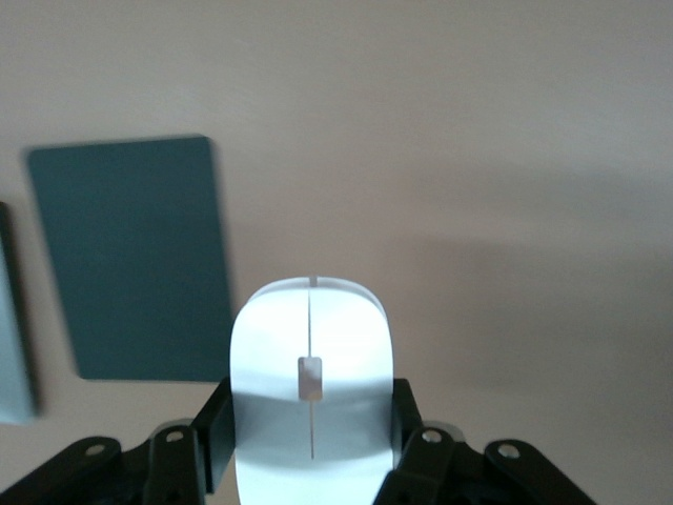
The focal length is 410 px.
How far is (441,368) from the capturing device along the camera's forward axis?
13.00 inches

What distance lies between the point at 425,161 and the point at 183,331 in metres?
0.241

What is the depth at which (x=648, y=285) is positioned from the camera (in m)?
0.296

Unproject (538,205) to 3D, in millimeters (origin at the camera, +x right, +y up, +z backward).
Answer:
(143, 37, -291)

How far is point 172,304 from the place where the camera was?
0.341 meters

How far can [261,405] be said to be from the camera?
5.36 inches

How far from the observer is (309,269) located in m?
0.321

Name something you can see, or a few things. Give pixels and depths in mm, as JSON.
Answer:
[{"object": "white mouse", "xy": [312, 405], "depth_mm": 135}]

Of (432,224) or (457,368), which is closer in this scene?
(432,224)

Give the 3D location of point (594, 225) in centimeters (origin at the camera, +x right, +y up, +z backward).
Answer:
(18.3, 2.3, -29.0)

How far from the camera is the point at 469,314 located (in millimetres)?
316

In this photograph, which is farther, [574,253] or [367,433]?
[574,253]

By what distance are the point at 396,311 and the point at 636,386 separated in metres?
0.196

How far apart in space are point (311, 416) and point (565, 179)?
0.249 metres

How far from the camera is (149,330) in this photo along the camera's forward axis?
0.349 metres

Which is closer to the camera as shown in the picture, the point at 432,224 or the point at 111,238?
the point at 432,224

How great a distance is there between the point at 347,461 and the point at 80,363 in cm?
33.0

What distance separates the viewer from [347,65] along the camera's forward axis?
11.10 inches
